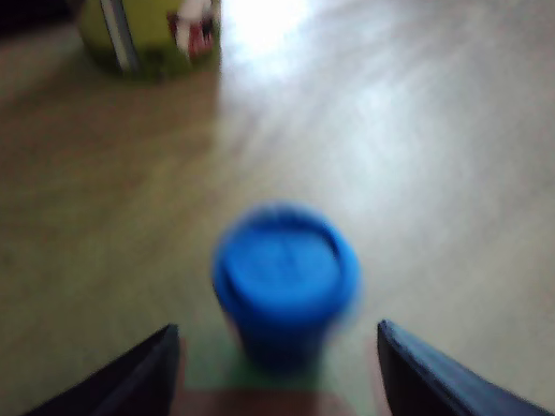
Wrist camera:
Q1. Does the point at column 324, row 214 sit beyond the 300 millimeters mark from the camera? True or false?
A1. false

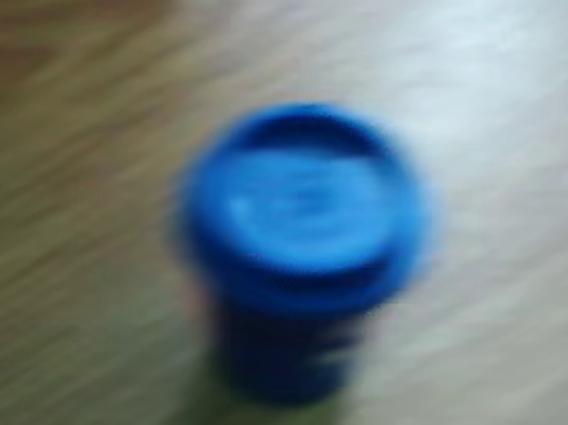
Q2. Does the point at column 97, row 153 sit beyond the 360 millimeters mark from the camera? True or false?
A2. false

